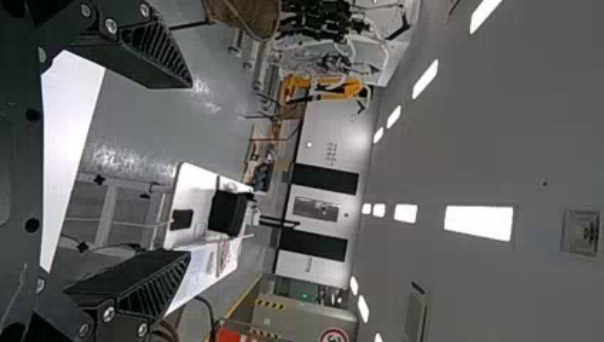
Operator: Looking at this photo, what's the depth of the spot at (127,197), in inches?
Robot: 78.4 inches.
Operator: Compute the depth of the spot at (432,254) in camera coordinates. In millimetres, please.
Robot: 3741 millimetres.
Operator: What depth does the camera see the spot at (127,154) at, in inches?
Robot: 74.7 inches.
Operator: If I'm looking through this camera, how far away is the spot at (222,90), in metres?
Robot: 3.268 metres.
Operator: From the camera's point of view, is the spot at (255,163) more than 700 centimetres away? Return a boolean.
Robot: False
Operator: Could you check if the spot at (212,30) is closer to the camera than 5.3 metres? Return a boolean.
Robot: True
